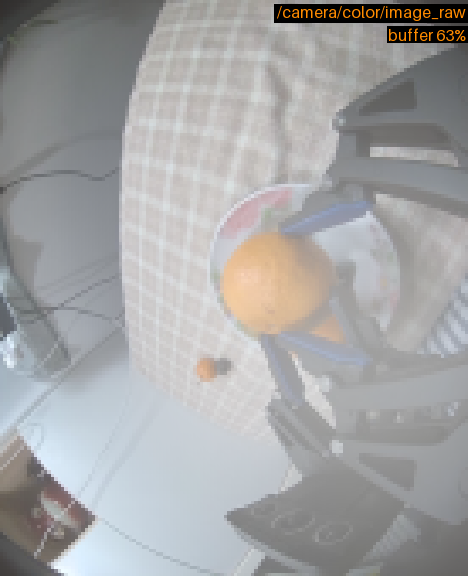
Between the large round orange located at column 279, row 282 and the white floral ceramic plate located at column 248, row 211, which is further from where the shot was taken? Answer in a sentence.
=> Of the two, the white floral ceramic plate located at column 248, row 211 and the large round orange located at column 279, row 282, the farther is the white floral ceramic plate.
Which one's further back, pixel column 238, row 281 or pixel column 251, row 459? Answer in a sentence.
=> Of pixel column 238, row 281 and pixel column 251, row 459, the camera is farther from pixel column 251, row 459.
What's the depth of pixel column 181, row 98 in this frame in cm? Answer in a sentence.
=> The camera sees pixel column 181, row 98 at a depth of 16.6 cm.
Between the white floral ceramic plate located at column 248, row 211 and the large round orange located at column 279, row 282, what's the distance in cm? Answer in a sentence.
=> Going straight from the white floral ceramic plate located at column 248, row 211 to the large round orange located at column 279, row 282 covers 9.4 cm.
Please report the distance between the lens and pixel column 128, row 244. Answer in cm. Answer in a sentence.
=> Measured from the camera, pixel column 128, row 244 is 30.4 cm away.
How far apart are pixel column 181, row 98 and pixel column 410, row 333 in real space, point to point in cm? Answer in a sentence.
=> The segment joining pixel column 181, row 98 and pixel column 410, row 333 has a length of 35.5 cm.
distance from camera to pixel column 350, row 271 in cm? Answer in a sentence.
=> The camera is separated from pixel column 350, row 271 by 17.5 cm.
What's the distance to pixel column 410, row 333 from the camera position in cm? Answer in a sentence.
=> The picture puts pixel column 410, row 333 at a depth of 17.8 cm.
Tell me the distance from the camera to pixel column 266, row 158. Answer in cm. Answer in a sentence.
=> The camera is separated from pixel column 266, row 158 by 17.0 cm.
